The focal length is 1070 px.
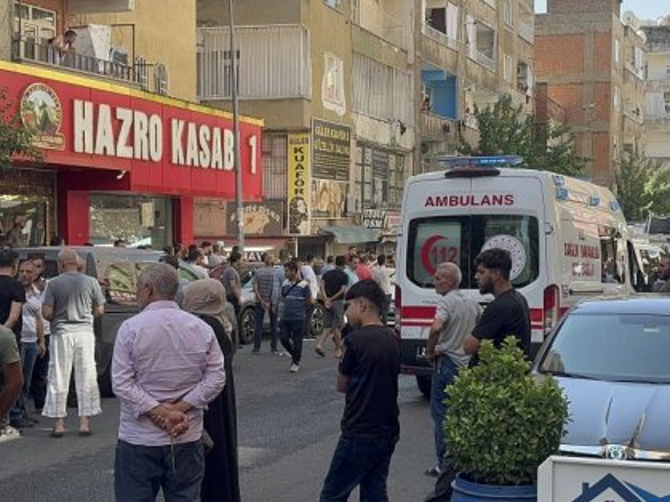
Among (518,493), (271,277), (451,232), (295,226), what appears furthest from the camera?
(295,226)

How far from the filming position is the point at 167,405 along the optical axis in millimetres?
5573

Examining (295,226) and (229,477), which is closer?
(229,477)

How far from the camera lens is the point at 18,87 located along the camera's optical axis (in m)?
20.0

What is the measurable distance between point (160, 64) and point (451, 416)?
2297 centimetres

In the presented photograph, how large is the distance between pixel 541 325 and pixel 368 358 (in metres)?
6.33

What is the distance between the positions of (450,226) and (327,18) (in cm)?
2271

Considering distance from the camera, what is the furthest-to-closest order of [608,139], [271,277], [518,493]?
1. [608,139]
2. [271,277]
3. [518,493]

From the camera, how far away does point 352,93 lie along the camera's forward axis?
1408 inches

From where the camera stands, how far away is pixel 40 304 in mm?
11608

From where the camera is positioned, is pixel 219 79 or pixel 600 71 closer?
pixel 219 79

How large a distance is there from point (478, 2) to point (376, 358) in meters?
43.7

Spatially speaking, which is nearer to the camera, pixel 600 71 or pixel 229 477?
pixel 229 477

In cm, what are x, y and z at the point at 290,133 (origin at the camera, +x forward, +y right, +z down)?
(3271, -134, -356)

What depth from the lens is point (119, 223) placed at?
25264mm

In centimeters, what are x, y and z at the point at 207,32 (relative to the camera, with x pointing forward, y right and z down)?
(3344, -391, -671)

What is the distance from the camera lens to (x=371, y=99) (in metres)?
37.5

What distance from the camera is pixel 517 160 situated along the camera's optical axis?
12.3 m

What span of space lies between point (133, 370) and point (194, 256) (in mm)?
13363

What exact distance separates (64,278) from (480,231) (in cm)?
457

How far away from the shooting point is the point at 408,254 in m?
12.7

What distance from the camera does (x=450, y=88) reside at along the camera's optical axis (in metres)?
44.8

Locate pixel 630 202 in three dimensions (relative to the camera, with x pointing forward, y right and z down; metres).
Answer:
(63.25, 17.74, -2.94)
